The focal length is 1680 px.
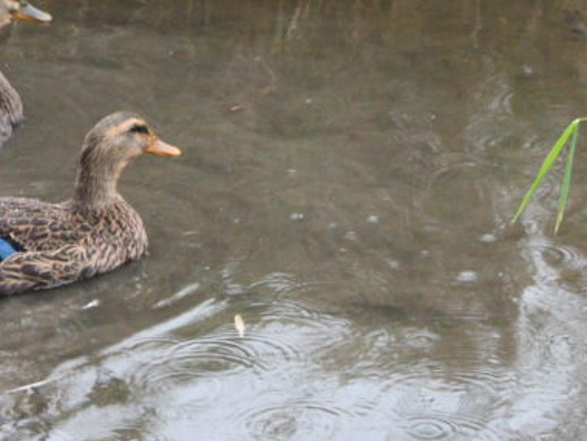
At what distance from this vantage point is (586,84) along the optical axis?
7270mm

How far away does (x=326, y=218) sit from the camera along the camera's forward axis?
5.98 metres

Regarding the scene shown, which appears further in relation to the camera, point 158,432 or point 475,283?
point 475,283

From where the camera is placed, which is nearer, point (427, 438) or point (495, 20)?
point (427, 438)

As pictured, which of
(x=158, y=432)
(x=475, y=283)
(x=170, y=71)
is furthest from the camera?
(x=170, y=71)

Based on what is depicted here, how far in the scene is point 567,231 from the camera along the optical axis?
19.5 feet

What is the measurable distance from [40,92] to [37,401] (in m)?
2.69

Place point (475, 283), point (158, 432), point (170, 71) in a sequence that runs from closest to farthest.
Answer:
point (158, 432) < point (475, 283) < point (170, 71)

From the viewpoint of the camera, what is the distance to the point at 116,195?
5.77m

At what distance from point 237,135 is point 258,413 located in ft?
7.03

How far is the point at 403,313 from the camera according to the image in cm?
536

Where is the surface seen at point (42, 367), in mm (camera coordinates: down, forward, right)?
(437, 4987, -744)

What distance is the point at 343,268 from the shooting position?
222 inches

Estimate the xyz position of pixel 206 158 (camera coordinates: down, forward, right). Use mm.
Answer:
(-238, 6510, -337)

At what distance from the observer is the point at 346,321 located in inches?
208

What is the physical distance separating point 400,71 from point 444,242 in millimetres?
1679

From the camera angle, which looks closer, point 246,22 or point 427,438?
point 427,438

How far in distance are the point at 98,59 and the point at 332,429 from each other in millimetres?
3243

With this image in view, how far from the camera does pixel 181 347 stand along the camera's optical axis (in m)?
5.10

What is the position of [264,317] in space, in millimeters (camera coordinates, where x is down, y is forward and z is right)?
(303, 5292, -90)

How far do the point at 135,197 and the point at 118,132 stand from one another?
1.51 feet

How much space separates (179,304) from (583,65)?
2817mm

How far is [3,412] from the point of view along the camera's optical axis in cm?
470
